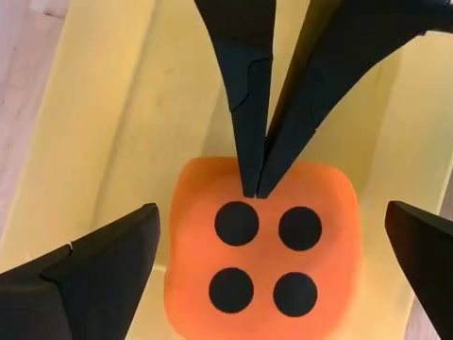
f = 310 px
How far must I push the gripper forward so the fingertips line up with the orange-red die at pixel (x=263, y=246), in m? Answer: 0.009
